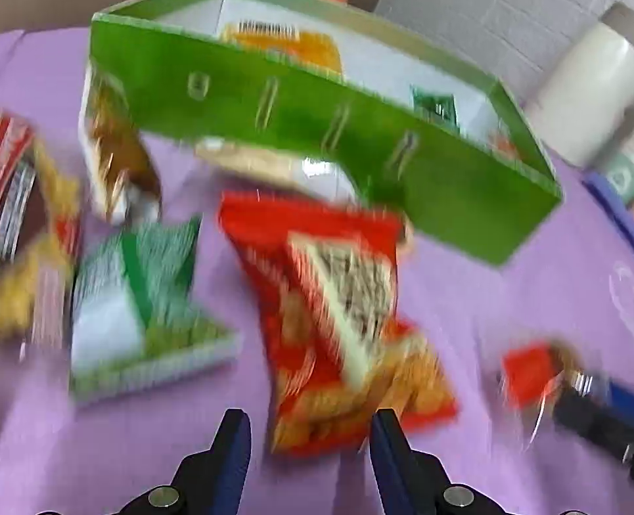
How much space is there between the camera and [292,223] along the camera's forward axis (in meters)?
0.140

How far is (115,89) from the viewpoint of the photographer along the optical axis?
17.0 cm

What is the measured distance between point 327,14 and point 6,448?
0.389 metres

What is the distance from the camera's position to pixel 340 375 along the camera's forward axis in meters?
0.118

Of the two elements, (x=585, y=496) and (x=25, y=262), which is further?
(x=585, y=496)

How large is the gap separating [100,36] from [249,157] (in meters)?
0.120

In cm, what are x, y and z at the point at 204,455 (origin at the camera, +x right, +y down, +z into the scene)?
(-2.7, 4.6, 8.5)

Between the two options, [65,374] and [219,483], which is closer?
[219,483]

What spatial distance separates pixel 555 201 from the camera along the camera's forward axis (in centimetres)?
19.6

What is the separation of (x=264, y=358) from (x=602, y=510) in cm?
20.3

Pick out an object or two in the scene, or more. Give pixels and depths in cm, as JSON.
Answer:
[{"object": "red snack bag", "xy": [336, 309], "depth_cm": 12.2}]

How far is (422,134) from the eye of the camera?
18.9cm

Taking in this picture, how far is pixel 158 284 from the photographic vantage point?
0.394ft

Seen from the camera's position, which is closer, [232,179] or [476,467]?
[476,467]

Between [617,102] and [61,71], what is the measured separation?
1.997 feet

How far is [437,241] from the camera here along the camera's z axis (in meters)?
0.235

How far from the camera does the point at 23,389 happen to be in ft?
0.353

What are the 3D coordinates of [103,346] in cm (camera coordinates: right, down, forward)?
(-6.6, 2.6, 11.1)
